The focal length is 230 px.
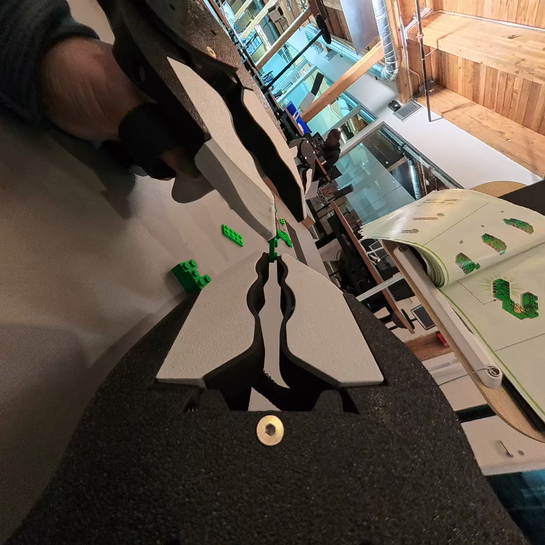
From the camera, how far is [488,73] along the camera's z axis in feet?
11.092

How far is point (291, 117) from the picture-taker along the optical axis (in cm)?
313.8

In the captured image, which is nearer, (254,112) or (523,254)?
(254,112)

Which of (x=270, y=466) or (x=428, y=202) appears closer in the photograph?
(x=270, y=466)

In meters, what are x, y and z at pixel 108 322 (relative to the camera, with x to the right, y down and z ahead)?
(-0.085, 0.026, 0.119)

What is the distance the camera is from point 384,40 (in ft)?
12.302

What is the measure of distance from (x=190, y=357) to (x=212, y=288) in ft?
0.111

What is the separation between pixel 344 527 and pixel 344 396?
2.6 cm

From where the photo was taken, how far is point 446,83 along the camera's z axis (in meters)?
4.293

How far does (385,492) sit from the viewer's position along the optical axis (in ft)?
0.135

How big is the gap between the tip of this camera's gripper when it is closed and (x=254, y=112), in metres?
0.093

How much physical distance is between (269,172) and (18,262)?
0.140 meters

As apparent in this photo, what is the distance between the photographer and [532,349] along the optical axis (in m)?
0.261

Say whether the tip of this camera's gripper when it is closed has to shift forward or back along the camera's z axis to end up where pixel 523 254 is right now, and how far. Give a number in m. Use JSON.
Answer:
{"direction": "forward", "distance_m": 0.170}

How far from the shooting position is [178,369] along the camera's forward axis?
0.065 meters

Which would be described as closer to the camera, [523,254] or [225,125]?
[225,125]

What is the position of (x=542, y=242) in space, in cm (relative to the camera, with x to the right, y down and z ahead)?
(36.5, -4.1, 30.9)

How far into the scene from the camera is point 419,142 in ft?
14.365

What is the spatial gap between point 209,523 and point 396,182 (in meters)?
5.361

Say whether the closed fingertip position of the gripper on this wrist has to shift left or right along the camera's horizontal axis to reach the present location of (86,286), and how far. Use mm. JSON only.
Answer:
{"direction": "left", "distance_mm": 97}

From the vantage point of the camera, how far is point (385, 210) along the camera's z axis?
4.405 meters

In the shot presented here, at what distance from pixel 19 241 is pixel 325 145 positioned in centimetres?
373.7

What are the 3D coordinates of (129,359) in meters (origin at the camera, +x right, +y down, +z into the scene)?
(-0.042, 0.026, 0.068)

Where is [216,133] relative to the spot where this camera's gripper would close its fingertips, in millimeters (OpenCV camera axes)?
(-27, -56, -36)

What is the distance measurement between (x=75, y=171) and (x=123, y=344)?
0.387 ft

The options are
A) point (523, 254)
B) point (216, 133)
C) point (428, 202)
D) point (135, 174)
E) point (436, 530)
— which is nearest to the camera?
point (436, 530)

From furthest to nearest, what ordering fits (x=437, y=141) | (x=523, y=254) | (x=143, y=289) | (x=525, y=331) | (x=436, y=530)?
(x=437, y=141) > (x=523, y=254) > (x=525, y=331) > (x=143, y=289) > (x=436, y=530)
